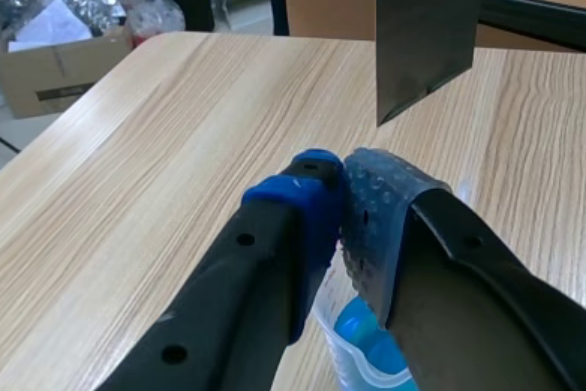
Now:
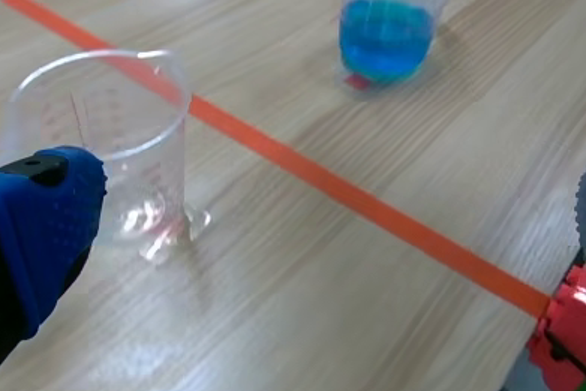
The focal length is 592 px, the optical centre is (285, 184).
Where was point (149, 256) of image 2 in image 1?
out of view
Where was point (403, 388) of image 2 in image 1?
out of view
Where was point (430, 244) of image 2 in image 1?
out of view
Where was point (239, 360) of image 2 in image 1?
out of view
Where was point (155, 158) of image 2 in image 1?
out of view
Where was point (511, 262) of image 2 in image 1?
out of view
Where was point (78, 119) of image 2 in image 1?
out of view
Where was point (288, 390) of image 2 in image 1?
out of view
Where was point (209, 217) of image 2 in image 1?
out of view
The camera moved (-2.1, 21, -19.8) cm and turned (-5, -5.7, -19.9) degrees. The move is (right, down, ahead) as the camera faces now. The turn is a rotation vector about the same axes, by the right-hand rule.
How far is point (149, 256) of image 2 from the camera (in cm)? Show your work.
Match in image 1: out of view, so can't triangulate
Estimated depth: about 34.2 cm
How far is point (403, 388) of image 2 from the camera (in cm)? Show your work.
Match in image 1: out of view, so can't triangulate
Estimated depth: about 29.2 cm
